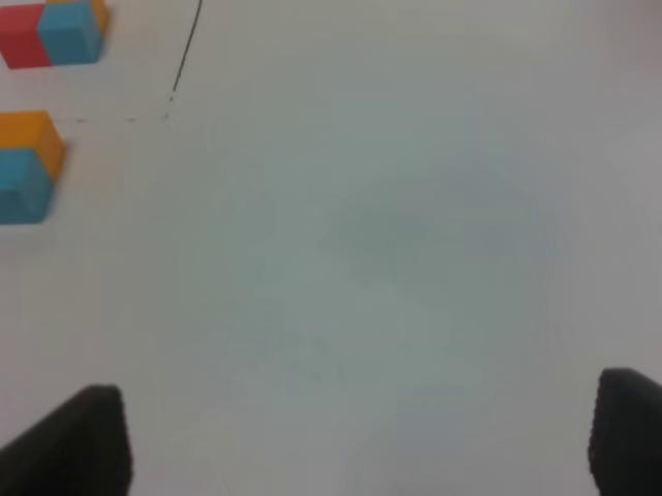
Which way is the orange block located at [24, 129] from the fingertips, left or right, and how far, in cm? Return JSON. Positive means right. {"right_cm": -19.9}
